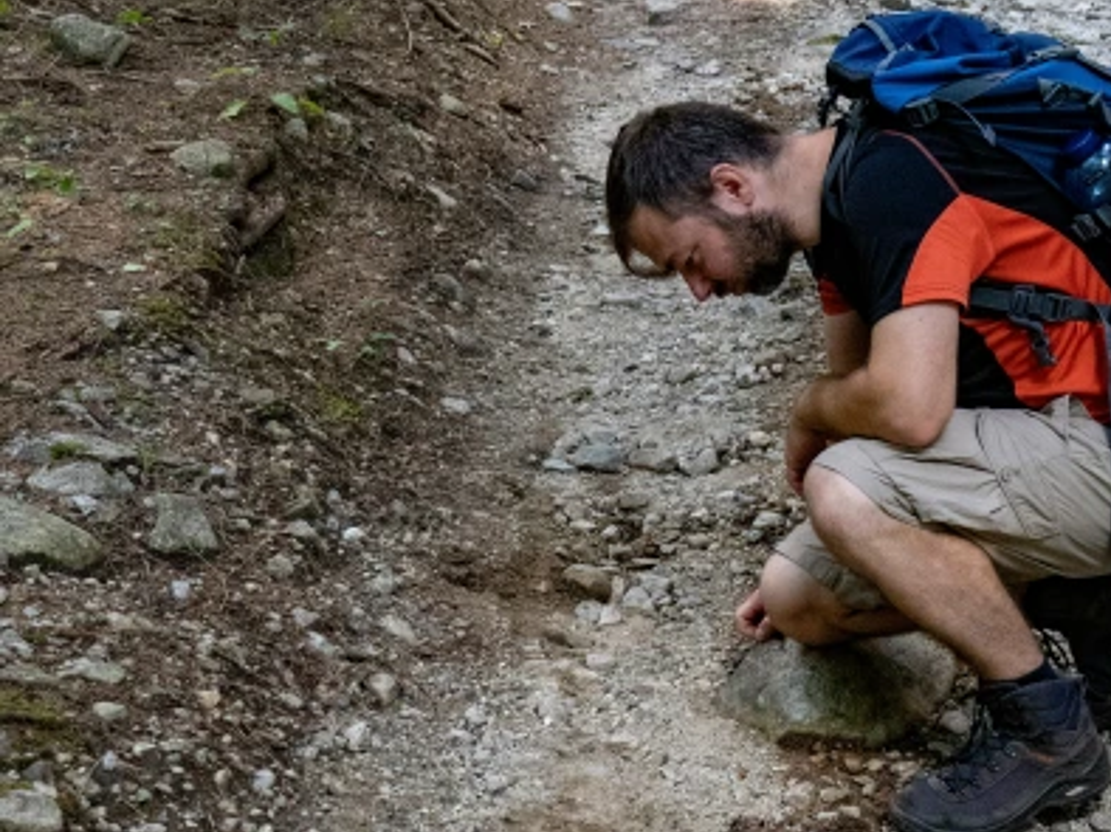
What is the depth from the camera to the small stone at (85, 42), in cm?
678.5
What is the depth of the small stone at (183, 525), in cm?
430.9
